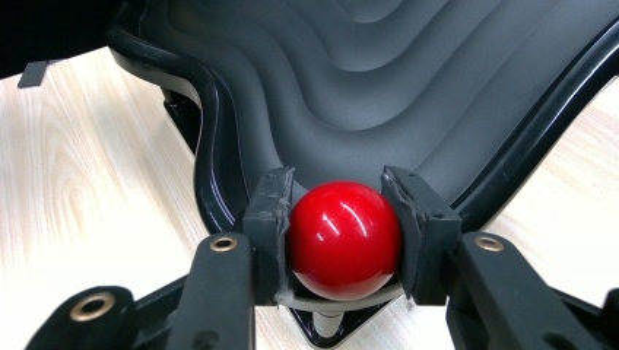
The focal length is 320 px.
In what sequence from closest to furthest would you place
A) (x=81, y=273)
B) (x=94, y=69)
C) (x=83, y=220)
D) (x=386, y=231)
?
(x=386, y=231) < (x=81, y=273) < (x=83, y=220) < (x=94, y=69)

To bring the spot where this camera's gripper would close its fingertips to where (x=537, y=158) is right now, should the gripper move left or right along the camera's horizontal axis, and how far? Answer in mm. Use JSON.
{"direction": "right", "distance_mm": 83}

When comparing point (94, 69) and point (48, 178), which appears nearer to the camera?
point (48, 178)

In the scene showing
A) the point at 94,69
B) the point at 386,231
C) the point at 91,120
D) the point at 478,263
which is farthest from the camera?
the point at 94,69

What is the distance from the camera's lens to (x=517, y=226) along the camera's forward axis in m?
0.24

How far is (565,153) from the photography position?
28.2cm

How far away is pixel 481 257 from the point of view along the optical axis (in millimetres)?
65

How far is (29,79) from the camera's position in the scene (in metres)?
0.35

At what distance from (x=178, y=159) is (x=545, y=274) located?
29.8 centimetres

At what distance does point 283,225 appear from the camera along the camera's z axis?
8.0 cm

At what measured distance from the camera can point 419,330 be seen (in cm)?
19.7

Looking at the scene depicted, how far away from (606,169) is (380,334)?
0.25m

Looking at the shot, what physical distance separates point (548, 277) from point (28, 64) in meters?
0.55

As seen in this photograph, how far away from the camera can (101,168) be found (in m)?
0.28

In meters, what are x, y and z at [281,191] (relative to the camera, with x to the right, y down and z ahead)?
(-0.008, 0.005, 0.090)

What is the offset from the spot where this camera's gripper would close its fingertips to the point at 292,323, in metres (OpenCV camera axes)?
(-0.019, 0.088, 0.088)

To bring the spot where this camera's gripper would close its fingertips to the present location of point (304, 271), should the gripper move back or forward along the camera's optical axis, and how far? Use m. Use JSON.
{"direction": "back", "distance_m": 0.028}

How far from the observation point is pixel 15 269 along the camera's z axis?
0.22 meters

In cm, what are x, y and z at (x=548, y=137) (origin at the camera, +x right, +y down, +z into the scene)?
(9.5, -1.5, 12.6)

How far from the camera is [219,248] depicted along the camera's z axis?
0.07 metres

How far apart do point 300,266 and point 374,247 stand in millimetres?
20

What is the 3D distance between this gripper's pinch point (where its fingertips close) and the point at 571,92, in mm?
105

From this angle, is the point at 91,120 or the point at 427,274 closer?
the point at 427,274

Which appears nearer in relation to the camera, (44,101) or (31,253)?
(31,253)

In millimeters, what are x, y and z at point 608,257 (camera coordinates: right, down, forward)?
(213, 59, 225)

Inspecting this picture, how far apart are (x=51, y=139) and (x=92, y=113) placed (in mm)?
43

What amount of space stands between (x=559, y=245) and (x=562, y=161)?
0.291 feet
